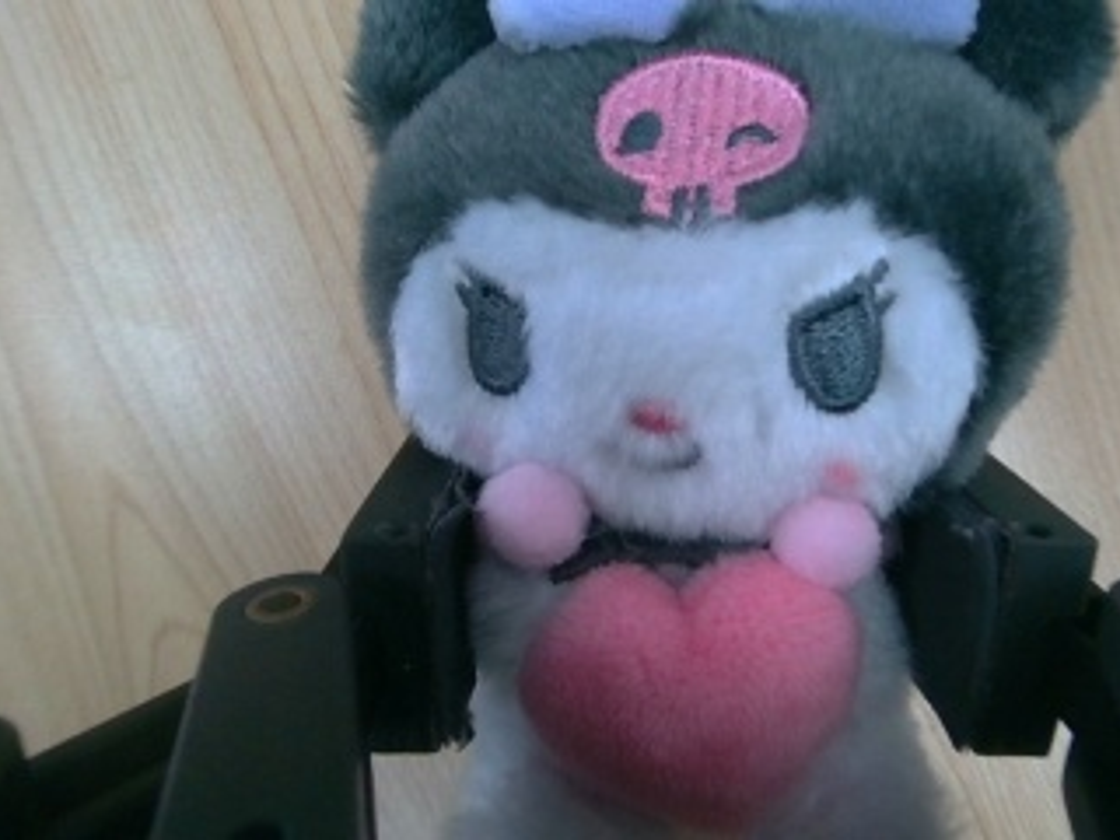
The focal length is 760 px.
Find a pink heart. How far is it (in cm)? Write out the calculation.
Position in the image: (687, 684)
Opposite edges: (564, 603), (818, 751)
Size in the image = √((818 − 564)² + (751 − 603)²) = 294 px
Real size ≈ 2.4 cm
Depth = focal length × real size / size in the image = 760 × 2.4 / 294 = 6.2 cm
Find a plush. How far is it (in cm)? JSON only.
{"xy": [719, 229], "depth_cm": 6.2}
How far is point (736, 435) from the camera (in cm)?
6.5
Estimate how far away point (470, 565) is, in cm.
7.6
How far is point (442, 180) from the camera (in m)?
0.065
